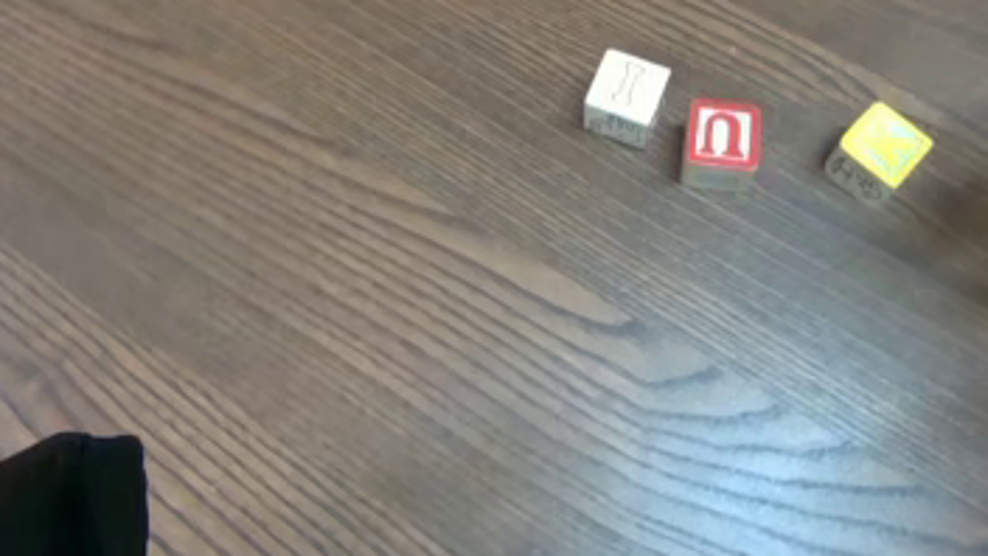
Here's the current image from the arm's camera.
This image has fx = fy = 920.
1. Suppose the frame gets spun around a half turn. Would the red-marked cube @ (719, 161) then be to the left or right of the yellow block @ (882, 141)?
right
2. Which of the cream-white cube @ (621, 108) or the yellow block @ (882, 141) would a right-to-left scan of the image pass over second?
the cream-white cube
